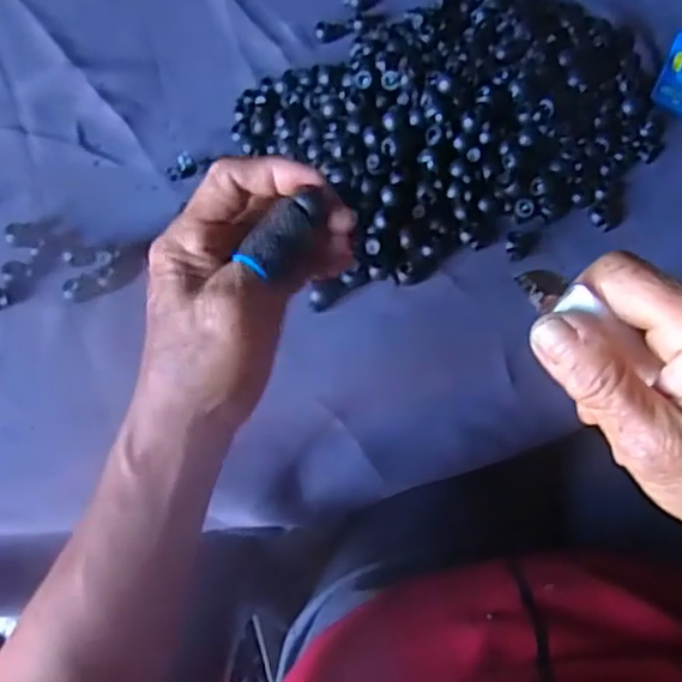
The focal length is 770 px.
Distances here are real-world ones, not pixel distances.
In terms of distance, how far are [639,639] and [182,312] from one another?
25.2 centimetres

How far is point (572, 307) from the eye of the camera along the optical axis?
0.807 feet

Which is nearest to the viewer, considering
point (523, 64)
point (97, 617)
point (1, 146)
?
point (97, 617)

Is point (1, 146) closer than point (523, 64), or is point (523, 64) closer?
point (523, 64)

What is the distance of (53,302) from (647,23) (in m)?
0.484

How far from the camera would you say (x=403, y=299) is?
49.3 centimetres

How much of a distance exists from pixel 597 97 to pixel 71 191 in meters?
0.369

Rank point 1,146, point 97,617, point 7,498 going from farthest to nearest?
1. point 1,146
2. point 7,498
3. point 97,617

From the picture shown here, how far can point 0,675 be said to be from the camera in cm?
33.0

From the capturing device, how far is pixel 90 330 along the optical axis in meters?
0.505

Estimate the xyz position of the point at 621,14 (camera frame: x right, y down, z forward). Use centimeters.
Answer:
(22.7, -26.2, 60.4)

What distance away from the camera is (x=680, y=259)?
51.3 centimetres

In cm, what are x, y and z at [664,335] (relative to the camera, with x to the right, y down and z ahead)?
(10.3, -0.2, 23.2)

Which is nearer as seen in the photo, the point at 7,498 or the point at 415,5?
the point at 7,498

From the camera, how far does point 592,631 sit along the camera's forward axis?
34.8 cm

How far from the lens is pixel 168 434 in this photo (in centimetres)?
33.7

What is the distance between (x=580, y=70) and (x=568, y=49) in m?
0.021

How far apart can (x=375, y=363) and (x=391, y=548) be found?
0.123 meters

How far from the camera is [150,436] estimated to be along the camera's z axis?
339 mm

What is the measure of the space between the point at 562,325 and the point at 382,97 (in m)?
0.333

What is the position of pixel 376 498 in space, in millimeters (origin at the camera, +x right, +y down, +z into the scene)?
(27, 111, 541)

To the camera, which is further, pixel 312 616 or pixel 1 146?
pixel 1 146

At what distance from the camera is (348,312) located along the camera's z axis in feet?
1.612
